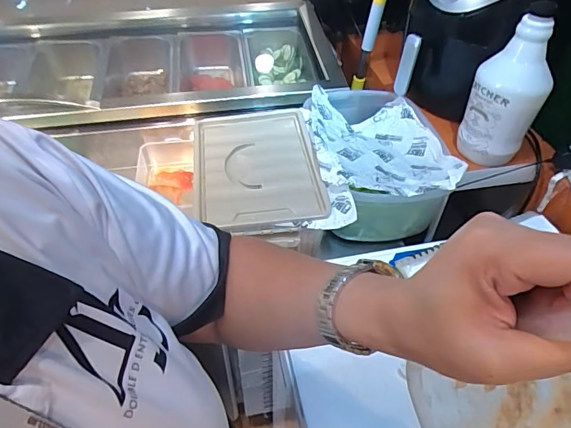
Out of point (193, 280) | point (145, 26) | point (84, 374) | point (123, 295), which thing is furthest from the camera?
point (145, 26)

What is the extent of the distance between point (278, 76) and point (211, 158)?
1.612 ft

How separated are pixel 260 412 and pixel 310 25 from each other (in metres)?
1.057

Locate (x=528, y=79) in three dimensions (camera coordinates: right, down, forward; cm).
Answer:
(40.7, -22.4, 71.8)

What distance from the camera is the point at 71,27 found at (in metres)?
1.096

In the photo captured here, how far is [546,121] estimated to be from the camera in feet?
3.090

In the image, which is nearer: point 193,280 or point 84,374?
point 84,374

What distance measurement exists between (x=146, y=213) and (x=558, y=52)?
0.940 m

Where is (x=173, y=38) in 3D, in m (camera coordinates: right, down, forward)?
(-0.294, -0.460, 1.123)

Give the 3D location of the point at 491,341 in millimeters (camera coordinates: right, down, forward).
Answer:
(92, 57, 191)

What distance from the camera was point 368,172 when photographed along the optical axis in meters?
0.787

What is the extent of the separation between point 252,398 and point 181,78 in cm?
85.5

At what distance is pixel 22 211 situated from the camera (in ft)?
0.718

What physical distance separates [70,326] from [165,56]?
104.1 cm

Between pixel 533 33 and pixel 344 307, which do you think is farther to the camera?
pixel 533 33

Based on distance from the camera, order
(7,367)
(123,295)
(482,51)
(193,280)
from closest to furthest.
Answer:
(7,367) < (123,295) < (193,280) < (482,51)

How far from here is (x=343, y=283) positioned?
0.282 meters

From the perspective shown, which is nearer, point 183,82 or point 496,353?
point 496,353

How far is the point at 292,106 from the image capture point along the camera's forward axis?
3.007 ft

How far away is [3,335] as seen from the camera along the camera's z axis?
0.616ft

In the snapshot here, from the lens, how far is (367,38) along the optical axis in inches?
41.97

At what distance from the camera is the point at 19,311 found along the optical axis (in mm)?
195

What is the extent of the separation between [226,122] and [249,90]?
0.123m
